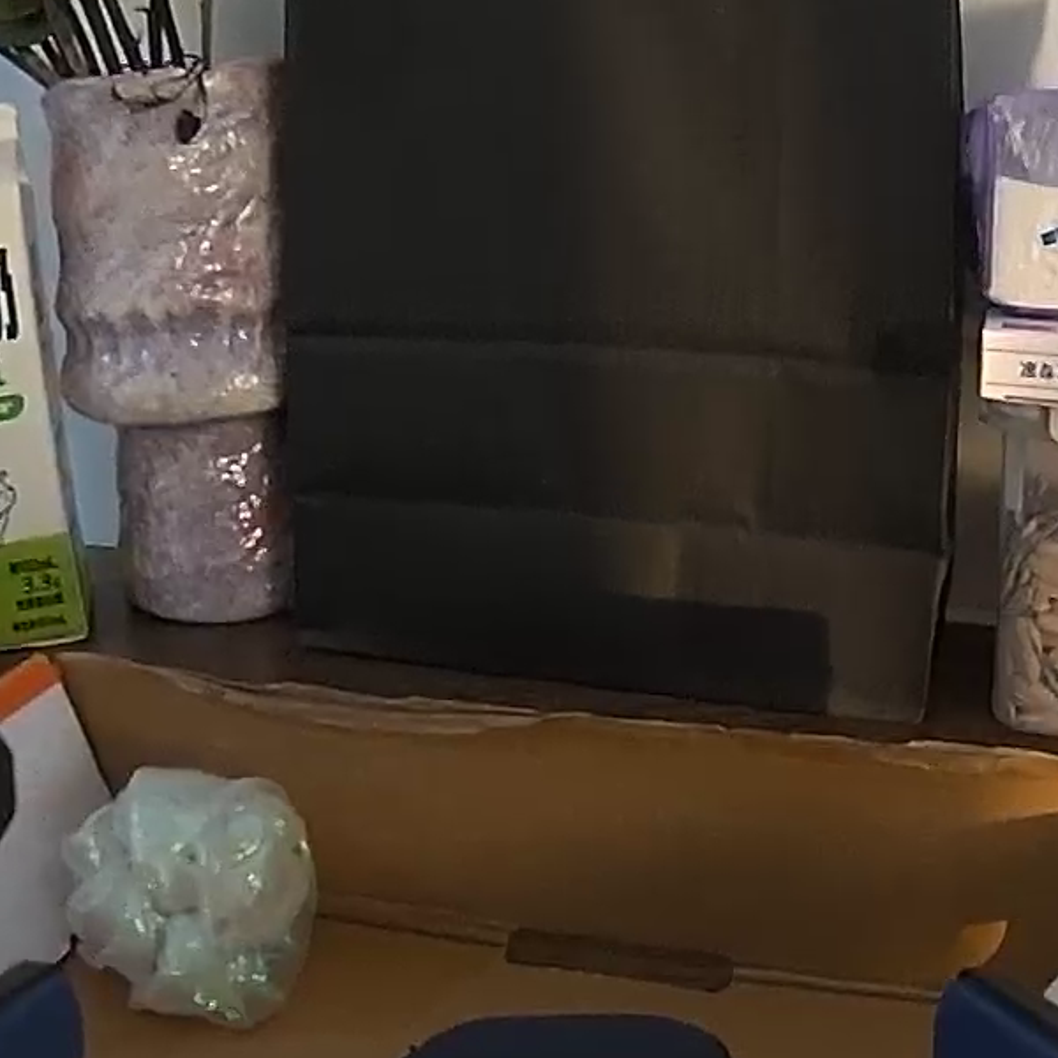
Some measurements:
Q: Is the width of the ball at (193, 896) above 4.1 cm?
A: Yes
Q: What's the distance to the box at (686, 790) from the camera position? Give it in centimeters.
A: Roughly 30.7 cm from the viewpoint.
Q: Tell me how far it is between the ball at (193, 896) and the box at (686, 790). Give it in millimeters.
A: About 118 mm.
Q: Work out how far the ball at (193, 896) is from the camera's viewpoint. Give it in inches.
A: The depth is 11.7 in.
